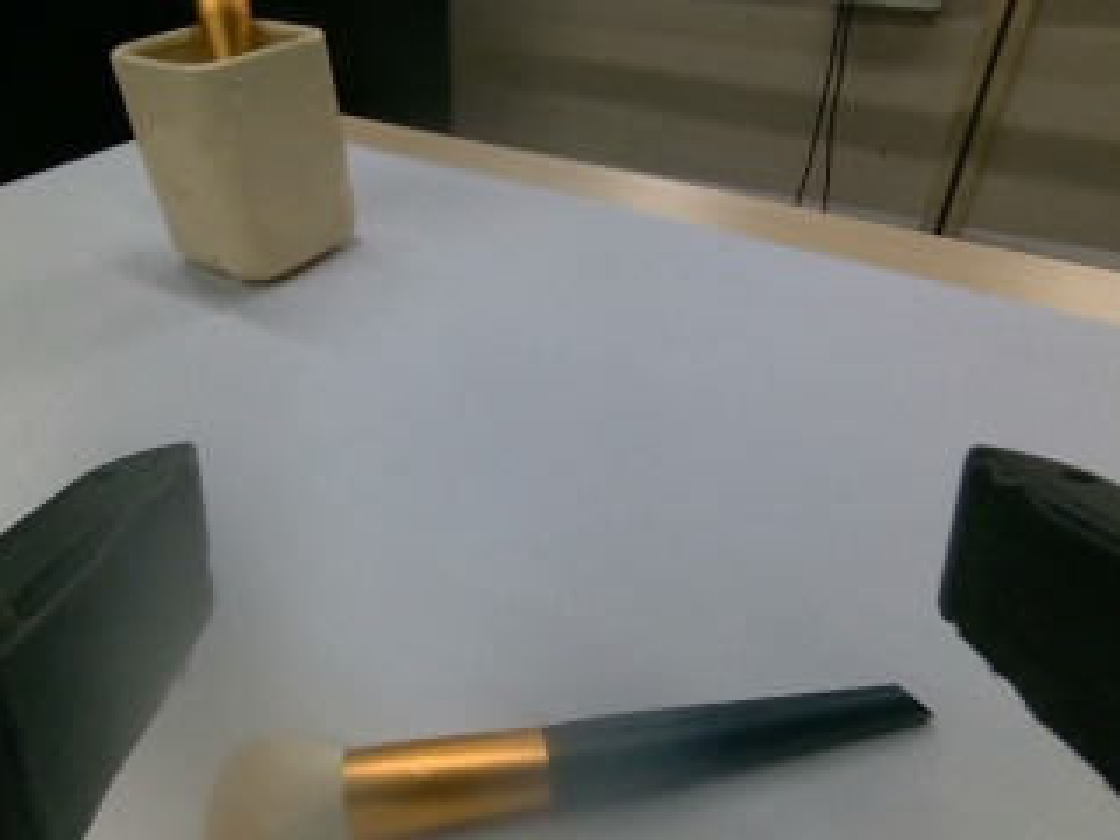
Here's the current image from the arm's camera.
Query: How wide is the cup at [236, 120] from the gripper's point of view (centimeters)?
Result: I'd say 9.6 cm.
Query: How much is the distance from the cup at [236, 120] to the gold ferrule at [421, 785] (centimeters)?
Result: Roughly 29.3 cm.
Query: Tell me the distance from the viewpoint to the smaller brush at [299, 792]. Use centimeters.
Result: Depth: 16.1 cm.
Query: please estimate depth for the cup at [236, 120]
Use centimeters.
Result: Its depth is about 34.0 cm.
